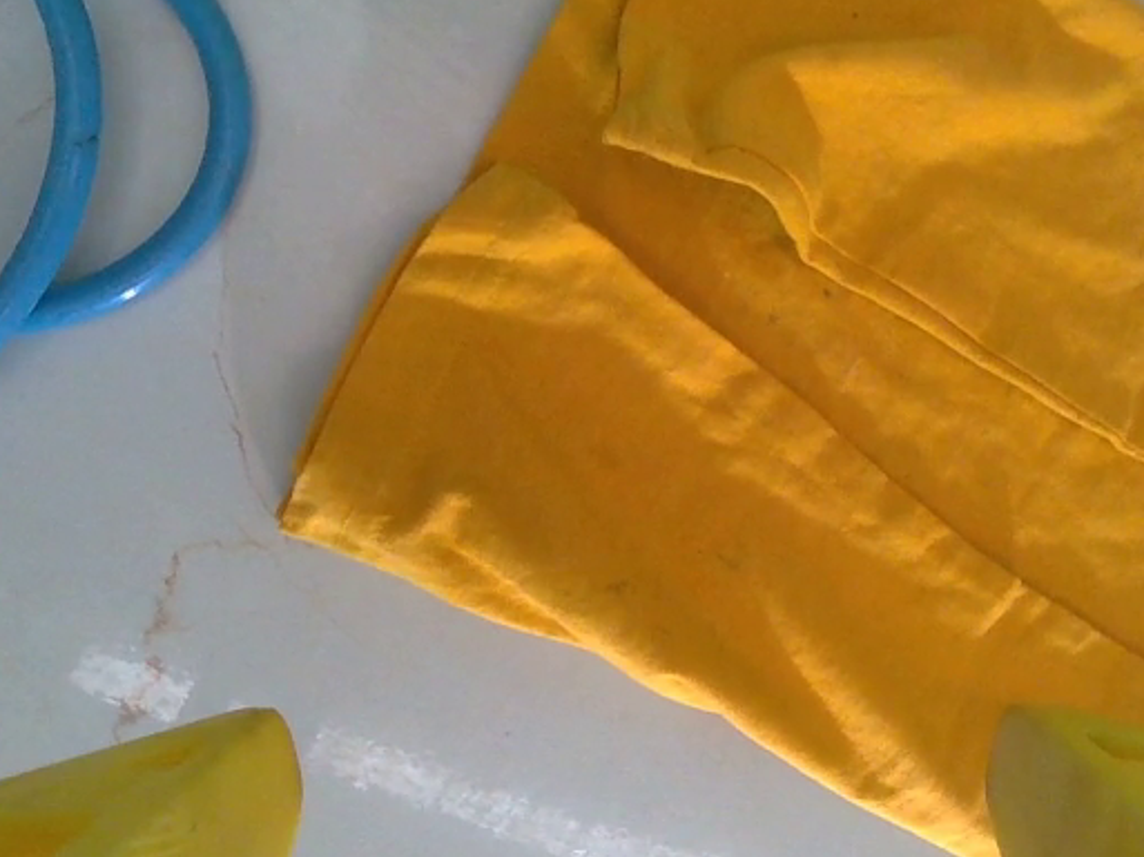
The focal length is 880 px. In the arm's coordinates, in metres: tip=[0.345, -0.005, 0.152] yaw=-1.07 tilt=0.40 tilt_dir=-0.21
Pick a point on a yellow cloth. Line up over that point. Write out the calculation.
Yellow cloth: pixel (852, 367)
Going straight down, the gripper lands at: (499, 491)
Gap right in the picture: about 0.097 m
Gap up in the picture: about 0.028 m
Picture right, in the arm's axes = (cos(yaw), sin(yaw)) = (cos(-1.07), sin(-1.07)) = (0.480, -0.877)
Picture up, in the arm's axes = (-sin(yaw), cos(yaw)) = (0.877, 0.480)
Move = gap right * picture right + gap up * picture up = 0.097 * (0.480, -0.877) + 0.028 * (0.877, 0.480) = (0.071, -0.072) m
New position = tip + move = (0.345, -0.005) + (0.071, -0.072) = (0.416, -0.077) m
Length of the move = sqrt(0.071^2 + (-0.072)^2) = 0.101 m
Lined up before moving (within 0.02 m)? 0.101 >= 0.02, so no
